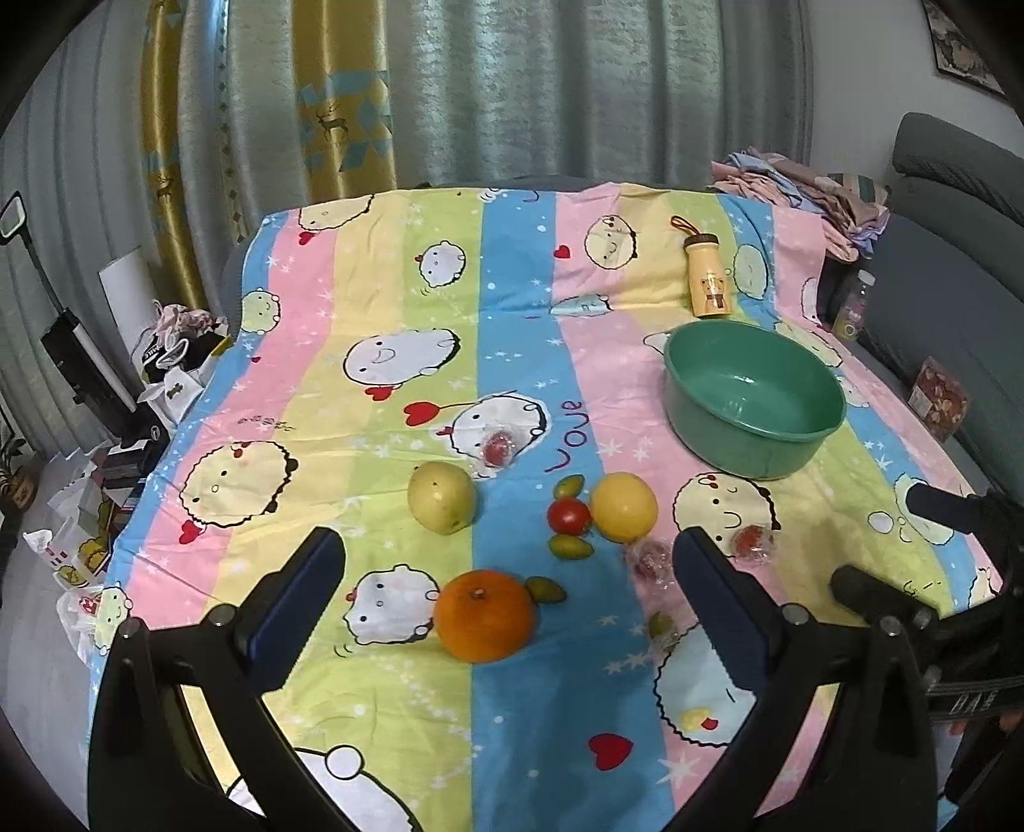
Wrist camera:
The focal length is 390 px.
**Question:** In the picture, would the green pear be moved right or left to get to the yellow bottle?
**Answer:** right

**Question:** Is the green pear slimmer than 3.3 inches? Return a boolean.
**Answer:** true

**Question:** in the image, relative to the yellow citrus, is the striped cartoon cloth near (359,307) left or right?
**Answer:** left

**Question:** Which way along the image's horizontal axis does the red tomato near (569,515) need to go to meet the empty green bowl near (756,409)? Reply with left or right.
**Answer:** right

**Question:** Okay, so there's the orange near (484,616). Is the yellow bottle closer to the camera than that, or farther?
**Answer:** farther

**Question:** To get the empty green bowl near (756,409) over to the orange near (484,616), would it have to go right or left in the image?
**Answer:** left

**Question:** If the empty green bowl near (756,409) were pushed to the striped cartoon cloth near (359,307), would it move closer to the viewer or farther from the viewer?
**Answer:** farther

